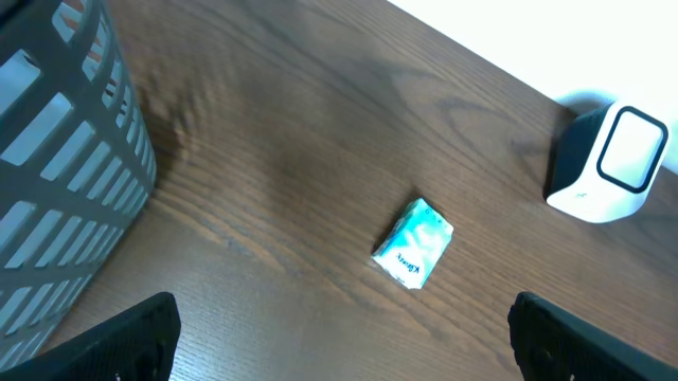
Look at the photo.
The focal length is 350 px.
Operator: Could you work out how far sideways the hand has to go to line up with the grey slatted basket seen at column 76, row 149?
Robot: left by 0.142 m
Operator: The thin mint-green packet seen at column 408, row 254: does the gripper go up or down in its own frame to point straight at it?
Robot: down
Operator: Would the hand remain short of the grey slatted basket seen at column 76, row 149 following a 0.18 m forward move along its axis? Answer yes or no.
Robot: no
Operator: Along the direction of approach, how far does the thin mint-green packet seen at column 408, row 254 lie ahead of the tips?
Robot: about 0.198 m
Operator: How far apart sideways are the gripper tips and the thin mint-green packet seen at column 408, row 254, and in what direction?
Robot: right by 0.064 m
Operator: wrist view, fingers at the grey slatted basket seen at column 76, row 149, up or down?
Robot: up
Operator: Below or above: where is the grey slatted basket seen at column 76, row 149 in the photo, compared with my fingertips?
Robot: above
